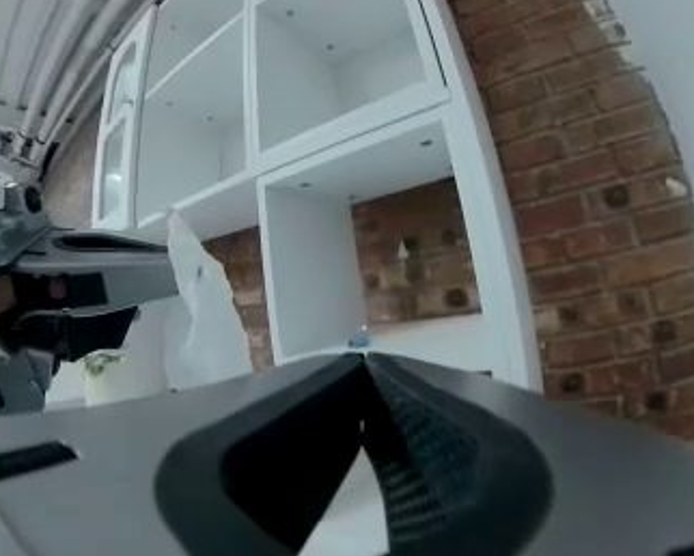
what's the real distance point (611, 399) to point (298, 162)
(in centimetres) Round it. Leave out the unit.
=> 61
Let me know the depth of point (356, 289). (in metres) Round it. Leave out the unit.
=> 0.59
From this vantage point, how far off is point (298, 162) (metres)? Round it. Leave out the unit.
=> 0.39
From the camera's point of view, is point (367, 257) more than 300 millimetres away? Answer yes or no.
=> yes
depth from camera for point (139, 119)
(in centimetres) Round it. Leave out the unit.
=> 63
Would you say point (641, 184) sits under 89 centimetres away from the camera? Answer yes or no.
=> yes
